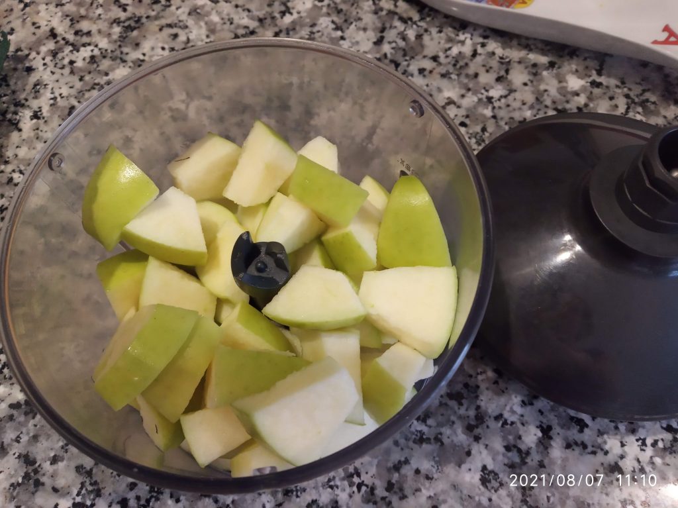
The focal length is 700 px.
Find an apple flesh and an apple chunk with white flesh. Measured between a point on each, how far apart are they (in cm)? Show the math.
Apple flesh: pixel (114, 197), depth ≈ 26.6 cm
Apple chunk with white flesh: pixel (300, 411), depth ≈ 23.1 cm
Offset across the image ≈ 10.4 cm
Depth offset = 26.6 − 23.1 = 3.5 cm
Straight-line distance = √(offset across the image² + depth offset²) = √(10.4² + 3.5²) = 11.0 cm
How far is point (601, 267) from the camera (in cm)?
26.4
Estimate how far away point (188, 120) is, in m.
0.31
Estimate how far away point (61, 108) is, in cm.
34.2
